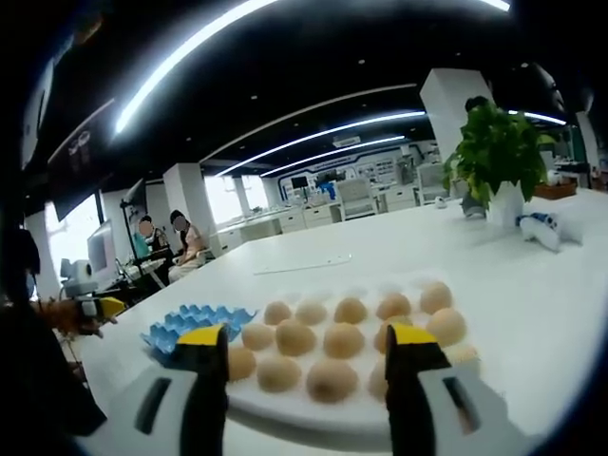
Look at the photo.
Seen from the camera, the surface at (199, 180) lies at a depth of 429 cm.
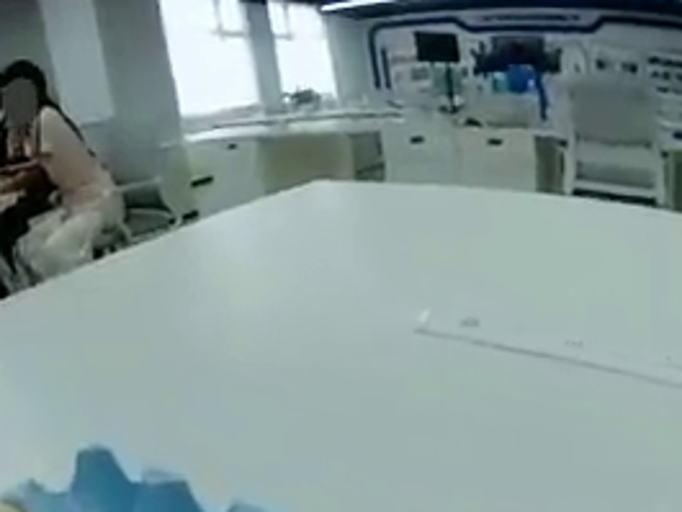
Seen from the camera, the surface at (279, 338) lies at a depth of 41 cm.
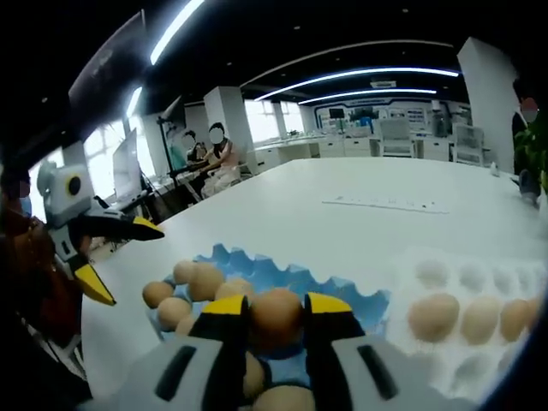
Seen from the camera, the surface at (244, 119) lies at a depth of 421 cm.
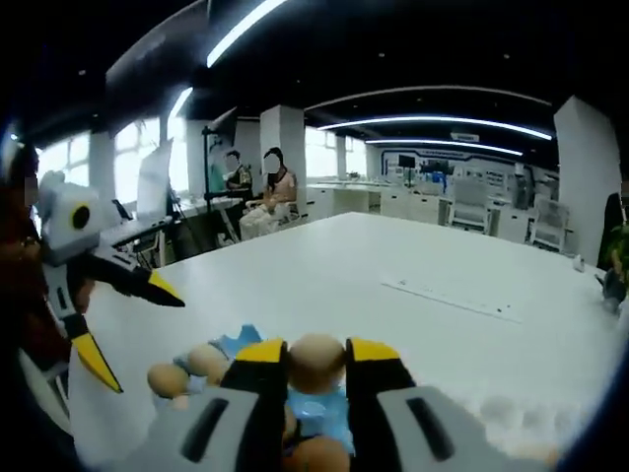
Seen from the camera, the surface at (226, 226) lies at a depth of 206 cm.
